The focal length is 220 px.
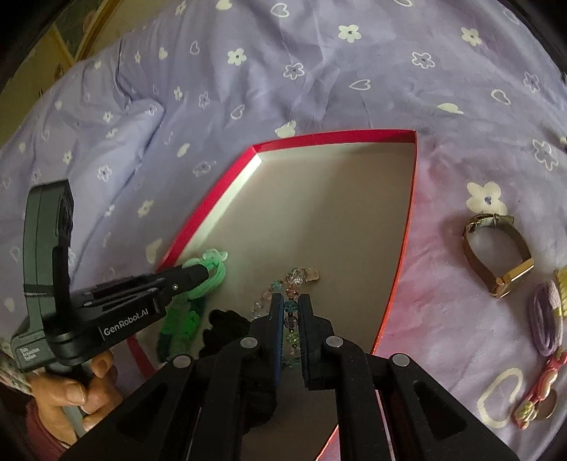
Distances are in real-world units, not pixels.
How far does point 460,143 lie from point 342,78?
234 mm

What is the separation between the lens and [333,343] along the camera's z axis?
3.03 inches

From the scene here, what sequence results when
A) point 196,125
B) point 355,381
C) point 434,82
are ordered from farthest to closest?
point 196,125 → point 434,82 → point 355,381

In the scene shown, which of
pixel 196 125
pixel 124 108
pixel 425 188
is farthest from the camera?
pixel 124 108

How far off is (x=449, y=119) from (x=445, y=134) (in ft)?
0.11

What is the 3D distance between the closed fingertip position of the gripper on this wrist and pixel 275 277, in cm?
3.9

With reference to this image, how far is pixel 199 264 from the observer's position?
0.18 metres

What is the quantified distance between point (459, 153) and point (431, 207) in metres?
0.08

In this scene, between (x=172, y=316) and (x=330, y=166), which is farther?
(x=330, y=166)

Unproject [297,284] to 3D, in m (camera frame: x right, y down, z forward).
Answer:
(0.007, 0.029, 0.149)

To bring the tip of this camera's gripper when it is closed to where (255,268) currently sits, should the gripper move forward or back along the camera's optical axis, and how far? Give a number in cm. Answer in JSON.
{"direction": "forward", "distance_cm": 5.1}

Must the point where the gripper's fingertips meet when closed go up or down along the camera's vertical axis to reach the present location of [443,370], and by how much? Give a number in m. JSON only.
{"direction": "down", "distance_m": 0.033}

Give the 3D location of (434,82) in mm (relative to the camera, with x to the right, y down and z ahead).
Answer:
(226, -246, 207)

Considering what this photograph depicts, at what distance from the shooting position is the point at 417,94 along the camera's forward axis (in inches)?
8.21

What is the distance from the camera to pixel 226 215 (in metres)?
0.24

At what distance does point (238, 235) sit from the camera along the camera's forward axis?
21.4 cm

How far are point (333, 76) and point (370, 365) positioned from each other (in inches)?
16.00

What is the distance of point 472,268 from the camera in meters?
0.10

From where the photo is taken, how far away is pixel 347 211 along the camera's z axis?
173 millimetres

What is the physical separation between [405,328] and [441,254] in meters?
0.06

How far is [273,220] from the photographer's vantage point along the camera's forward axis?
0.21m

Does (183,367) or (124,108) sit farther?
(124,108)

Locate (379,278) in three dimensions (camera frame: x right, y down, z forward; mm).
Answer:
(57, 22, 127)

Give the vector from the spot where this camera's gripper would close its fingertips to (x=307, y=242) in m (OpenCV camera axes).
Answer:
(0.015, -0.038, 0.043)

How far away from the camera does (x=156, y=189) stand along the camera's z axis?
36.1 cm

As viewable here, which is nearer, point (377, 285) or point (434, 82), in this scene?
point (377, 285)
